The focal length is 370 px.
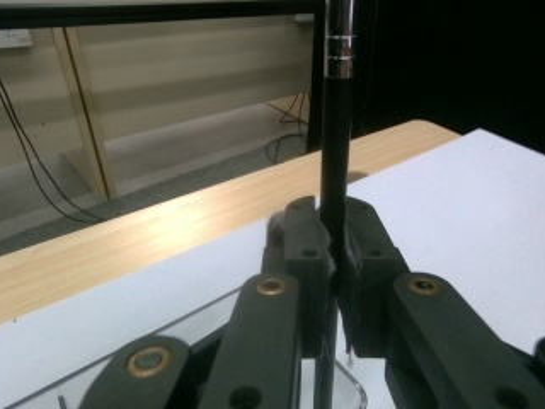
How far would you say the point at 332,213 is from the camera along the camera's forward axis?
9.1 centimetres

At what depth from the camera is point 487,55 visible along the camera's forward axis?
0.921 meters

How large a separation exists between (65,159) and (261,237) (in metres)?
1.593

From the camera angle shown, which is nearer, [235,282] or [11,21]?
[235,282]

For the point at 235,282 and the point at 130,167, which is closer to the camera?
the point at 235,282

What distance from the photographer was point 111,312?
0.833ft

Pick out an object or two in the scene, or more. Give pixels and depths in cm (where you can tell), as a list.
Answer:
- clear plastic holder (189, 319)
- pen (336, 145): 8.5 cm

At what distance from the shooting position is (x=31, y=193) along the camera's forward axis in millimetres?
1469

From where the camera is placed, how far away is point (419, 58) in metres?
1.127

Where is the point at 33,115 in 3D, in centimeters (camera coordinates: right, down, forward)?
(-71.2, -26.7, 113.2)

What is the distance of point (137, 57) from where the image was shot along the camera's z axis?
4.122ft

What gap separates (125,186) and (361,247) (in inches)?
61.99

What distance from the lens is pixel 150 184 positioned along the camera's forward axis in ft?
5.228

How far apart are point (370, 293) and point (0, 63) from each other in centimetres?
126.8

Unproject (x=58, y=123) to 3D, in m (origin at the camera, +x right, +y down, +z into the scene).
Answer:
(-0.672, -0.255, 1.194)

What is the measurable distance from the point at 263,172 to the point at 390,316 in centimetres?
38.7

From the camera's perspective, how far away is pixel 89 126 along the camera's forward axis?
49.81 inches

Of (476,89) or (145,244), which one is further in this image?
(476,89)
